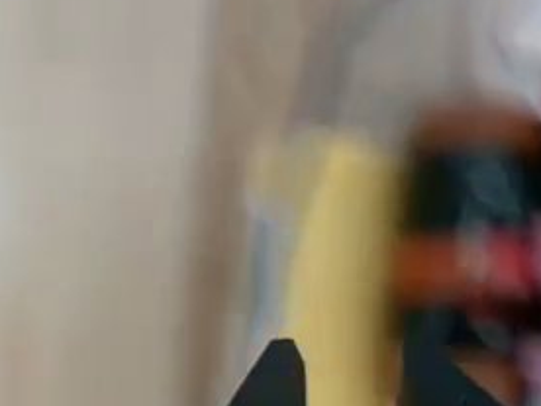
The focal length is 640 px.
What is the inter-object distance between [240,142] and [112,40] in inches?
2.00

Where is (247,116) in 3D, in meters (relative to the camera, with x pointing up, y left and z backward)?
(0.028, 0.007, -0.216)

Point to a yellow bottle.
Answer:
(342, 279)

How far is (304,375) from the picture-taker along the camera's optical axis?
0.292ft

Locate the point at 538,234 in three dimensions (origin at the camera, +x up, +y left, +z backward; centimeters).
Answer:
(-1.0, -8.2, -19.3)

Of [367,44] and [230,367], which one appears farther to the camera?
[367,44]

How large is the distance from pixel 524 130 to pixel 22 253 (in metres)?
0.158

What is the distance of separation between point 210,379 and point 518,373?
0.319ft

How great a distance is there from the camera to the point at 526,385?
7.41 inches

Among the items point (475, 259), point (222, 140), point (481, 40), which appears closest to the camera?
point (475, 259)

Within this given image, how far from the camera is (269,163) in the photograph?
217 millimetres

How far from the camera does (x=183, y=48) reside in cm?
21.2

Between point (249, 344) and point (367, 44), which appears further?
point (367, 44)

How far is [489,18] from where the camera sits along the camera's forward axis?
248 millimetres

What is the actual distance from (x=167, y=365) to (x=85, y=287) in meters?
0.036

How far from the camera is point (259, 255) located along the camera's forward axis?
0.213 meters

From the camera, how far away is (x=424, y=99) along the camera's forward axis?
23.7cm

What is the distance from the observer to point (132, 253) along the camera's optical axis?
202 millimetres
